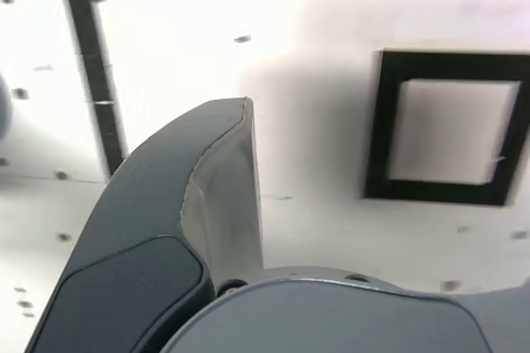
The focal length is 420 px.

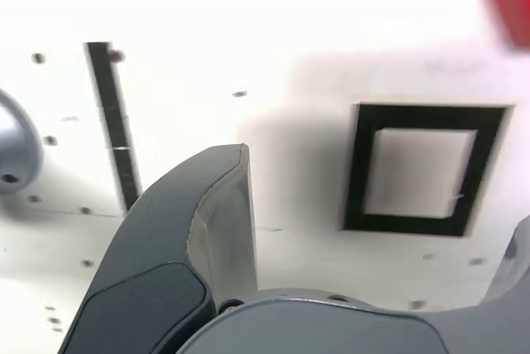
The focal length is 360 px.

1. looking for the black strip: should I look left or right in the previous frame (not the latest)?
Right
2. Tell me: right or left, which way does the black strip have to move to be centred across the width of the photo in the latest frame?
Left
